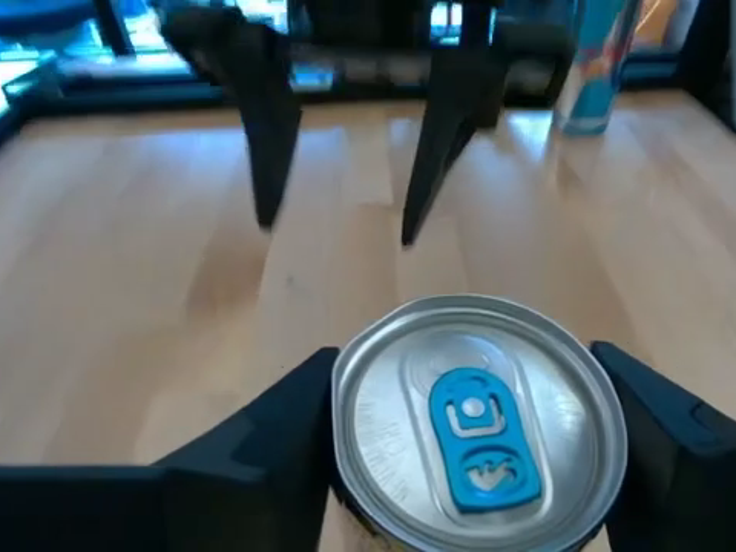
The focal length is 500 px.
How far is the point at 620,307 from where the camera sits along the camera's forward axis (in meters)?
0.31

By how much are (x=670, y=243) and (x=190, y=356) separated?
33.5 centimetres

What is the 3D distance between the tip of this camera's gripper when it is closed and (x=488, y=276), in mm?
234

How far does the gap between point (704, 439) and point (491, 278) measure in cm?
27.3

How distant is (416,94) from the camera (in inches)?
21.50

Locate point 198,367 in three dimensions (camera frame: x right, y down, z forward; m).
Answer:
(-0.098, 0.053, 0.291)

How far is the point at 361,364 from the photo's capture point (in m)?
0.09

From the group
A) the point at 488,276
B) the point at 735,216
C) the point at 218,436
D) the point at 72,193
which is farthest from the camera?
the point at 72,193

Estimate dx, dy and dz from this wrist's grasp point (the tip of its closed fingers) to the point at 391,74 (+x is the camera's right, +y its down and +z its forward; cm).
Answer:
(-0.3, -11.2, 11.8)

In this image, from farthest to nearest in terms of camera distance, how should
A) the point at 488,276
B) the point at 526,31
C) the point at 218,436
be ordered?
the point at 488,276 > the point at 526,31 > the point at 218,436

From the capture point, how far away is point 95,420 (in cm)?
26.9

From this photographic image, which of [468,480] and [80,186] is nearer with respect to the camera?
[468,480]

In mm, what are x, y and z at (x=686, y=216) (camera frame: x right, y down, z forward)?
(244, -45, 369)

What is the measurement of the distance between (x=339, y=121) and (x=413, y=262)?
0.23 m

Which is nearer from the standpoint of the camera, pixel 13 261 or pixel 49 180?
pixel 13 261

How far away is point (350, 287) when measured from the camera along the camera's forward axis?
1.091ft

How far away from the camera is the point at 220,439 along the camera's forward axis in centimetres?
6.6

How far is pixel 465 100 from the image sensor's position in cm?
20.1

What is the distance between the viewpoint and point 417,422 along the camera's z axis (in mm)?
83

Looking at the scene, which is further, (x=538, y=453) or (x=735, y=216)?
(x=735, y=216)

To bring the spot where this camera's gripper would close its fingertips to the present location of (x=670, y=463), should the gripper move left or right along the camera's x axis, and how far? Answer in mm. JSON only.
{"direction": "right", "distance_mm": 23}

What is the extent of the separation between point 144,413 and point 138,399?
11 millimetres

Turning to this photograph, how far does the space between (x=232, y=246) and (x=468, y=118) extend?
8.78 inches

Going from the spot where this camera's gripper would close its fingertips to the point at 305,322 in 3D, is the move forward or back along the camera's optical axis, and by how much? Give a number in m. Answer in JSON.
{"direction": "forward", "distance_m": 0.203}

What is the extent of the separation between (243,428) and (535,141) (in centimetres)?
45.4

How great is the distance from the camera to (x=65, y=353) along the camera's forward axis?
305 mm

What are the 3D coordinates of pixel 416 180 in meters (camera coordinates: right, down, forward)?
(0.020, -0.040, 0.208)
